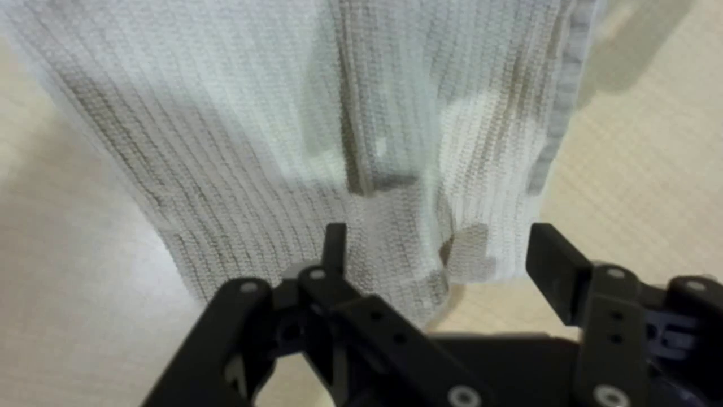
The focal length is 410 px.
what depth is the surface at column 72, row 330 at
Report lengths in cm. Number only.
20.8
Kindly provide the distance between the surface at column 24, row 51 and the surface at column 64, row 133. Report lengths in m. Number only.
0.034
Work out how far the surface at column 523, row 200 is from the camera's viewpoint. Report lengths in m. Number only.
0.200
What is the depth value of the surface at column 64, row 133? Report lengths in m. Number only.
0.168
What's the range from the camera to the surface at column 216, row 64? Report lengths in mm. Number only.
156
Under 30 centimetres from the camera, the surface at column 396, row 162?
Yes.
